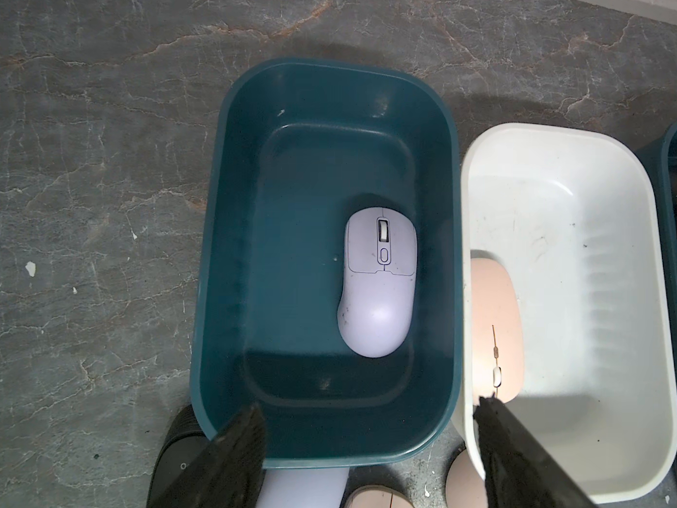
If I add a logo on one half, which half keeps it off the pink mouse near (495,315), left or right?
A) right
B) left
B

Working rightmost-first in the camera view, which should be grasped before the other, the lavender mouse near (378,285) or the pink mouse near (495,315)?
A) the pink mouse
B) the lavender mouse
A

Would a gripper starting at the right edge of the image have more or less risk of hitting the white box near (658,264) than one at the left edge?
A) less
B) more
B

